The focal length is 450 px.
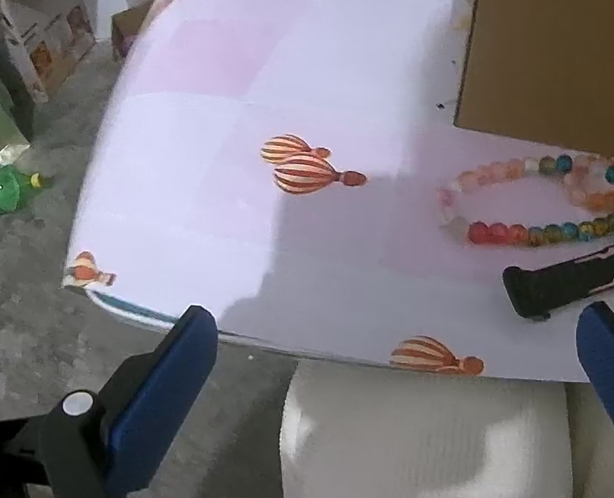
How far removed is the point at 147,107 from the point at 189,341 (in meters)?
0.228

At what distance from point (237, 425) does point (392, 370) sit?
1.679 feet

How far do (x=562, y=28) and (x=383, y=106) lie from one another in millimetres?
116

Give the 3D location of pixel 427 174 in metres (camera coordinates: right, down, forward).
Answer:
(0.061, -0.038, 0.224)

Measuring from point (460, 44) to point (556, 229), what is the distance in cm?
16.3

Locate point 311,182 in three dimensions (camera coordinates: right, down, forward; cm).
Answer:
(0.2, -3.4, 23.0)

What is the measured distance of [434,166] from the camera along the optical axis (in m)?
0.226

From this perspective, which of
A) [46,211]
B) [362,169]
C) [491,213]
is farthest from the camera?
[46,211]

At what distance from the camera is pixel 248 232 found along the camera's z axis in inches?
8.62

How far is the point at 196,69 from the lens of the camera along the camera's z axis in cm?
29.4

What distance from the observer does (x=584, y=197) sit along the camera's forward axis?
0.203 meters

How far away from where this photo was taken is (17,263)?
826mm

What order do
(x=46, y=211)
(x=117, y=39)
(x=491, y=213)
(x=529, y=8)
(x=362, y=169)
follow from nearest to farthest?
(x=529, y=8), (x=491, y=213), (x=362, y=169), (x=46, y=211), (x=117, y=39)

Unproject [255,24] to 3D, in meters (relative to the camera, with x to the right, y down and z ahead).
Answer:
(-0.045, -0.170, 0.317)

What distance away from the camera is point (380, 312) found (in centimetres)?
19.0

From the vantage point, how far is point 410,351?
0.180 m

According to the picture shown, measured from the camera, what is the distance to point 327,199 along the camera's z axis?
22.3 cm

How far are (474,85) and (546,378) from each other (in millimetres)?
149

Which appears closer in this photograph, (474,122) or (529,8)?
(529,8)

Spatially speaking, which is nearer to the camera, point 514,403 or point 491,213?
point 514,403

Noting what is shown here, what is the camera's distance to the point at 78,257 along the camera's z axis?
0.740ft

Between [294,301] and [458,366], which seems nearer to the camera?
[458,366]

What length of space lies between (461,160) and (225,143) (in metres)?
0.132
